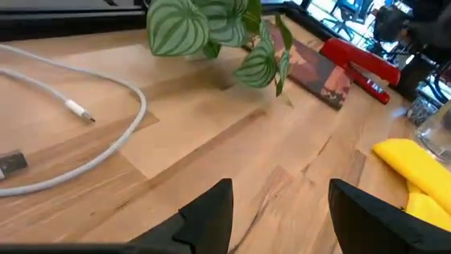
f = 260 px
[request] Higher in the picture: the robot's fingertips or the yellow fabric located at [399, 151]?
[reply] The yellow fabric located at [399, 151]
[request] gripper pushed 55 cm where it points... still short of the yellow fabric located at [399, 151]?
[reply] No
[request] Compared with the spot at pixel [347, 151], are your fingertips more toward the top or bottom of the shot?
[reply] Bottom
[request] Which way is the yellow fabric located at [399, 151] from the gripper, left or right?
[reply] Right
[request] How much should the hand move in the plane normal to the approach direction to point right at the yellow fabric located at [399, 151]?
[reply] Right by 19.6 cm / down by 8.1 cm
